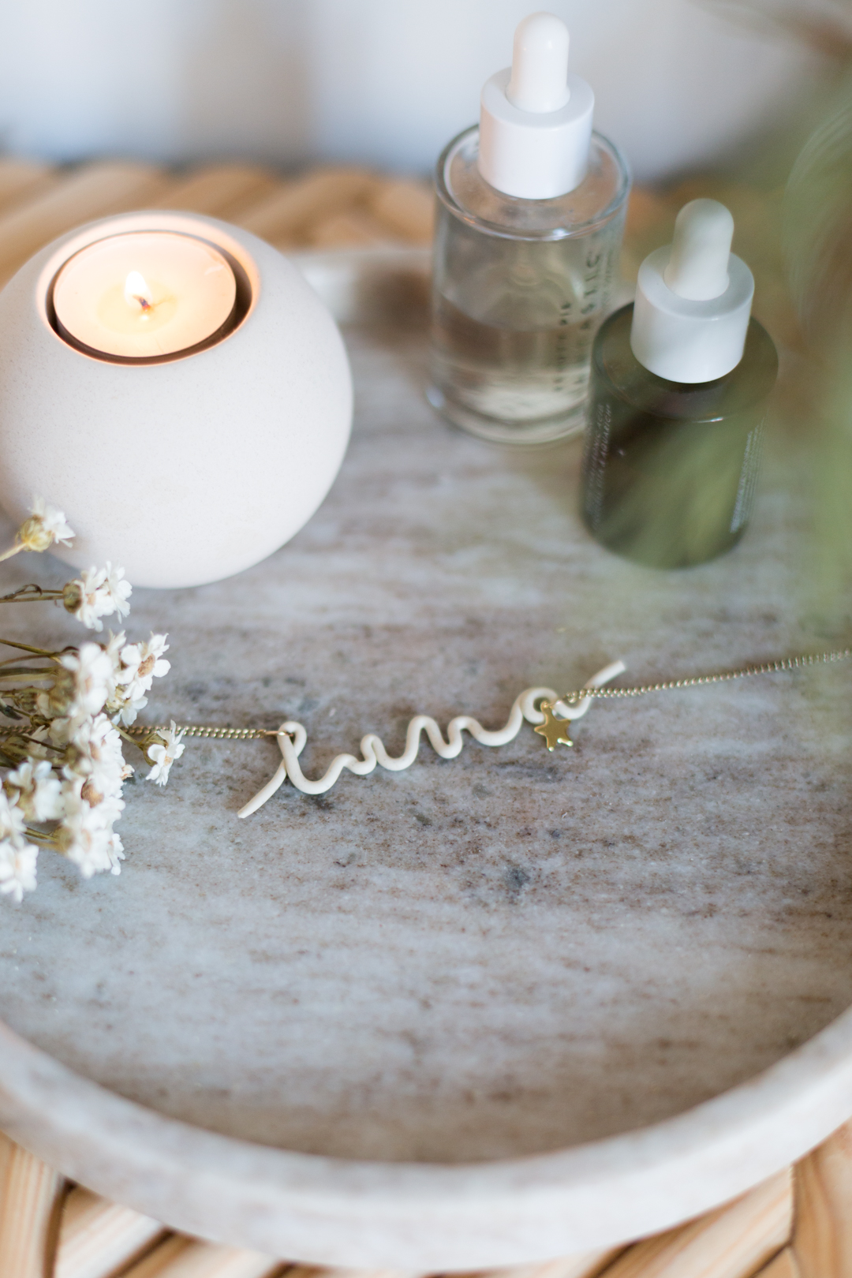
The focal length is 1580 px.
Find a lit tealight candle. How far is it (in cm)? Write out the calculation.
Position in the image: (144, 296)
Endpoints: (54, 304), (235, 285)
Apparent size = sqrt((235 - 54)^2 + (304 - 285)^2) = 182 px
True size: about 3.5 cm
Distance from the camera = focal length * true size / apparent size = 1580 * 3.5 / 182 = 30.4 cm
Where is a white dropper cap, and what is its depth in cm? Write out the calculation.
Position in the image: (536, 117)
Endpoints: (530, 198), (543, 13)
Apparent size = sqrt((543 - 530)^2 + (198 - 13)^2) = 185 px
True size: about 3.7 cm
Distance from the camera = focal length * true size / apparent size = 1580 * 3.7 / 185 = 31.6 cm
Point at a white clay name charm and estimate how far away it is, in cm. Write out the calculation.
Position in the image: (423, 723)
Endpoints: (239, 814), (622, 672)
Apparent size = sqrt((622 - 239)^2 + (814 - 672)^2) = 408 px
True size: about 8.1 cm
Distance from the camera = focal length * true size / apparent size = 1580 * 8.1 / 408 = 31.4 cm
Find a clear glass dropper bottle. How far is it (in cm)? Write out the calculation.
Position in the image: (524, 251)
Endpoints: (505, 442), (547, 16)
Apparent size = sqrt((547 - 505)^2 + (442 - 16)^2) = 428 px
True size: about 9.3 cm
Distance from the camera = focal length * true size / apparent size = 1580 * 9.3 / 428 = 34.3 cm
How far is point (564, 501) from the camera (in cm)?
35.8
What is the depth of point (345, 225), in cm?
42.4
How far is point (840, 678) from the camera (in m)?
0.328
